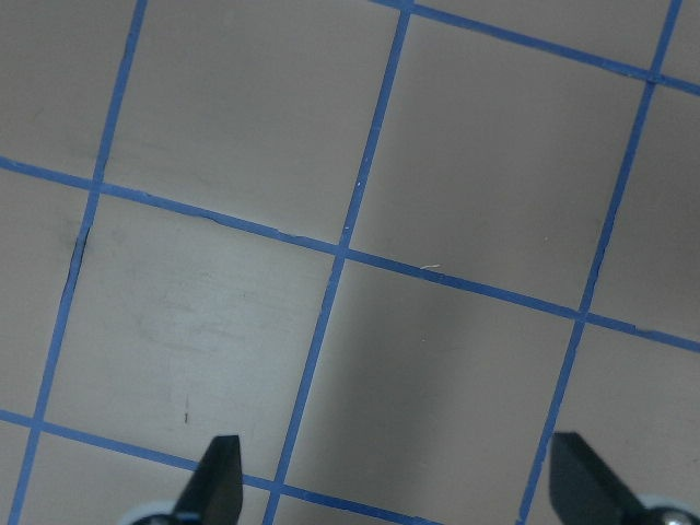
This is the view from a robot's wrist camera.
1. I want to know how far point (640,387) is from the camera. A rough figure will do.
Roughly 20 inches
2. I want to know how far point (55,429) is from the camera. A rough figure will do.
Roughly 19 inches
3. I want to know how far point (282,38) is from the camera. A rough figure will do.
Roughly 19 inches
